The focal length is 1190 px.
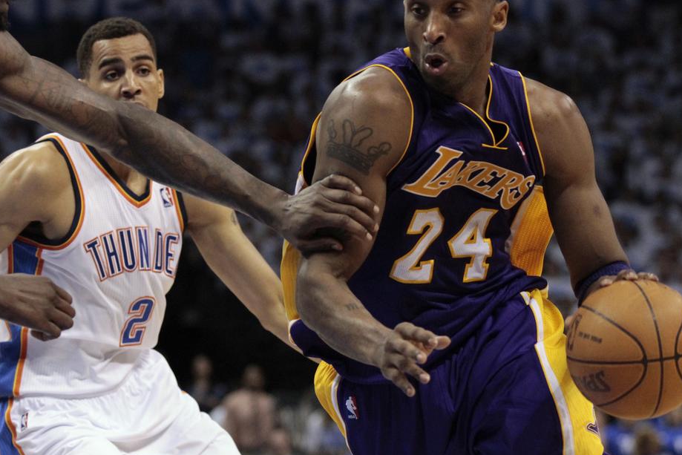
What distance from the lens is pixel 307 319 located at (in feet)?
13.2

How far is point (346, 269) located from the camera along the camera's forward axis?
13.4 ft

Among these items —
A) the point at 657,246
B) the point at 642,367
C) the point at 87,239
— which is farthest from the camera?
the point at 657,246

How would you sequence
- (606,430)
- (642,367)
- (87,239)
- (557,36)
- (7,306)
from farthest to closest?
(557,36), (606,430), (87,239), (642,367), (7,306)

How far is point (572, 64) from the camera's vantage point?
18921 millimetres

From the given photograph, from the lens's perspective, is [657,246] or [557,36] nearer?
[657,246]

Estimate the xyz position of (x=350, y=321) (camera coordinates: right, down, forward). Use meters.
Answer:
(0.03, 0.30, 3.79)

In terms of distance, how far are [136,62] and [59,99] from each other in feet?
3.31

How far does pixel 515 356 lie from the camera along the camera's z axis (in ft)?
13.6

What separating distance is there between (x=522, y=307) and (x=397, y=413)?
23.2 inches

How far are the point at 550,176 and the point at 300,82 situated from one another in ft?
46.9

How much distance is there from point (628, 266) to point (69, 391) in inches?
84.0

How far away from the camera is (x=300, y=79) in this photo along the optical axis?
1854cm

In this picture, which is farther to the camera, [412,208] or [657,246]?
[657,246]

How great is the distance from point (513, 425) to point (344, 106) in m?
1.22

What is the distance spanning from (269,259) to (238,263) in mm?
9516

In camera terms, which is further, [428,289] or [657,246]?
[657,246]

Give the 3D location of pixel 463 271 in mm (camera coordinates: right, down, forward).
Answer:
(437, 157, 4283)

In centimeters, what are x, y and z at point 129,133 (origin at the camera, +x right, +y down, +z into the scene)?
(-75, -33, 421)

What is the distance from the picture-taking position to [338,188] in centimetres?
399

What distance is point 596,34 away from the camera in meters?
19.4

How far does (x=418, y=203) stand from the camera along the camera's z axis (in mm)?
4206

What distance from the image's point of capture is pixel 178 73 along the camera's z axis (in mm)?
18238
